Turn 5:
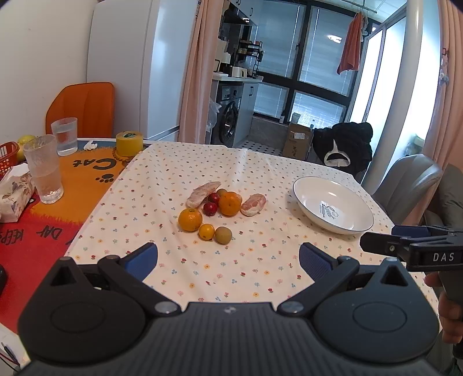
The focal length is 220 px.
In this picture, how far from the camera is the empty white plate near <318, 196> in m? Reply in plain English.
Looks like 0.500 m.

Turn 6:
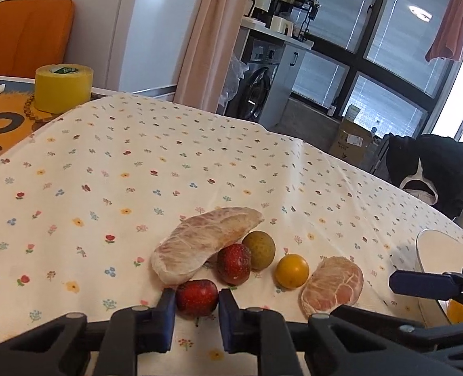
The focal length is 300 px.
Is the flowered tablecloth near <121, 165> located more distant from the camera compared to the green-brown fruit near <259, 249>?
yes

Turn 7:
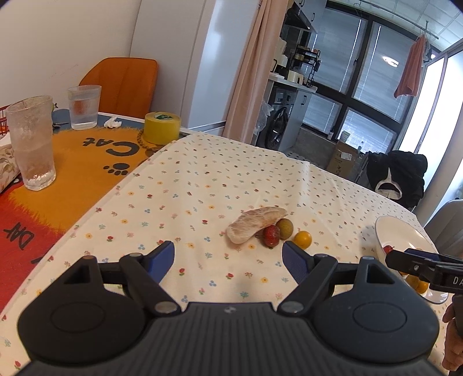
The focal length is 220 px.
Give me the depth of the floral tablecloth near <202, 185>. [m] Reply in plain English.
About 0.332 m from the camera.

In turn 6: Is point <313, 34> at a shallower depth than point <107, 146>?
no

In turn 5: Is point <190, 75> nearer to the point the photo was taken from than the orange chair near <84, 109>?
no

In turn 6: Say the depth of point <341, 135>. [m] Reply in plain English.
Its depth is about 2.345 m.

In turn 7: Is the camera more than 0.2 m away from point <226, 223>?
yes

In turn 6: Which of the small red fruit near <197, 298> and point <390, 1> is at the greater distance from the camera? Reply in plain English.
The farther one is point <390, 1>.

